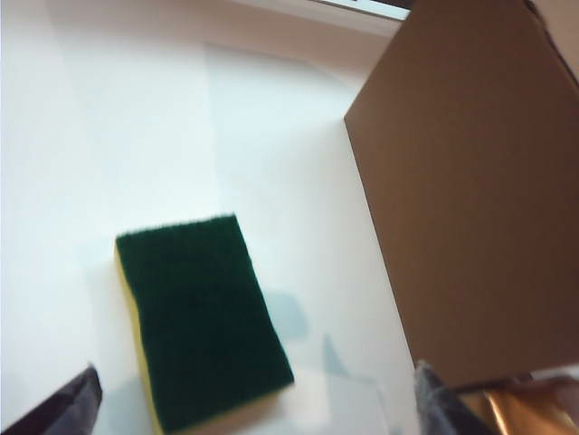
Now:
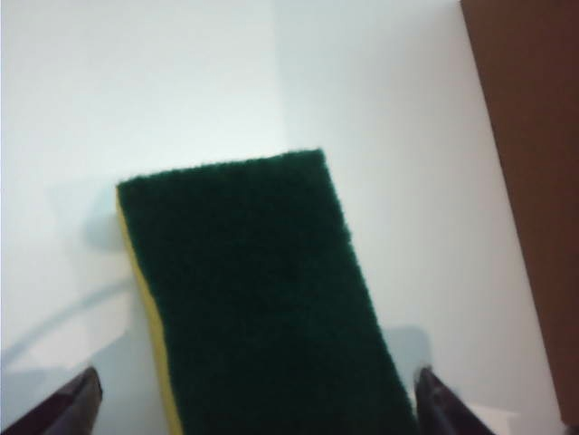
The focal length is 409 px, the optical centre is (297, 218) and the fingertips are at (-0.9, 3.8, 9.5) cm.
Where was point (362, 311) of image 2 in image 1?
[257, 304]
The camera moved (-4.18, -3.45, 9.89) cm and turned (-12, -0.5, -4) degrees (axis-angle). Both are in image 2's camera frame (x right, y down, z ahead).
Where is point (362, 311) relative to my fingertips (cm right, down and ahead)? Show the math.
In image 1: (257, 304)
Lens distortion: small
Without the rotation = (257, 304) rotated by (12, 0.5, 4) degrees = (259, 214)
Parallax in x = 259 - 362 = -103 px
Pixels from centre = 259 - 297 = -38 px
Depth = (focal length * move right - pixels from centre * move ahead) / parallax = (409 * (-4.18) - (-38) * 9.89) / (-103) = (-1709.62 - (-375.82)) / (-103) = -1333.8 / (-103) = 12.9 cm
Right of the camera = (x - centre x) * depth / focal length = (362 - 297) * 12.9 / 409 = 2.1 cm
Down from the camera = (y - centre y) * depth / focal length = (311 - 218) * 12.9 / 409 = 2.9 cm
Offset = (right, down, depth) - fingertips = (2.1, 2.9, 12.9) - (-0.9, 3.8, 9.5) = (3.0, -0.9, 3.4) cm
If I closed now, would that point be between the fingertips? no
